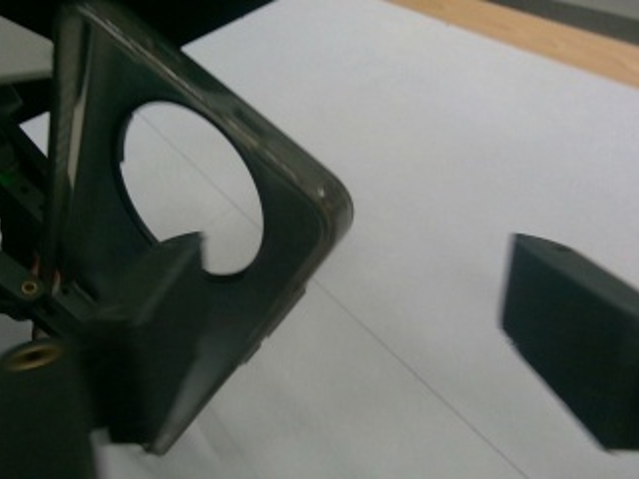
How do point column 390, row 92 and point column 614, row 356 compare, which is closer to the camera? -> point column 614, row 356
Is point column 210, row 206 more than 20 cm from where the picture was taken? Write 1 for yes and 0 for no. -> 1
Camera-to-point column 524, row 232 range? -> around 27.5 cm
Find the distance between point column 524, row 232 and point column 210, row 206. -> around 21.7 cm
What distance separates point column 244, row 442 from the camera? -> around 21.7 cm
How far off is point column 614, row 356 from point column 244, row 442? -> around 19.0 cm
